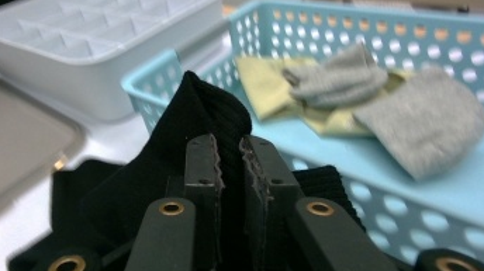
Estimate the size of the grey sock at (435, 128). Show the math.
True size ~ 6.9 cm
Edge pixels: (398, 89), (463, 157)
Size in the image = sqrt((463 - 398)**2 + (157 - 89)**2) = 94 px
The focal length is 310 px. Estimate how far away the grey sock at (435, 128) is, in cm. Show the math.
Distance from the camera = focal length * true size / size in the image = 310 * 6.9 / 94 = 22.8 cm
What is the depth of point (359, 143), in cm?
26.0
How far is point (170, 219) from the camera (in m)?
0.065
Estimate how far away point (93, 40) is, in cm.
38.1
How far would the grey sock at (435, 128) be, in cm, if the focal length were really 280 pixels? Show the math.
Distance from the camera = focal length * true size / size in the image = 280 * 6.9 / 94 = 20.6 cm
